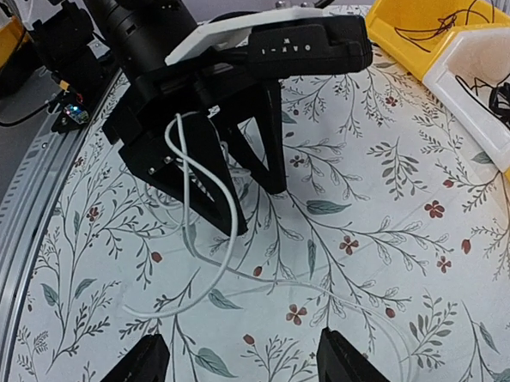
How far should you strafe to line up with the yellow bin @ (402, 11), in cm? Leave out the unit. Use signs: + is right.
20.6
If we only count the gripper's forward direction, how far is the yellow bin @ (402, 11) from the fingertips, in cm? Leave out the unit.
28.3
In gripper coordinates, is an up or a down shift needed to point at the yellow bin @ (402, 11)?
up
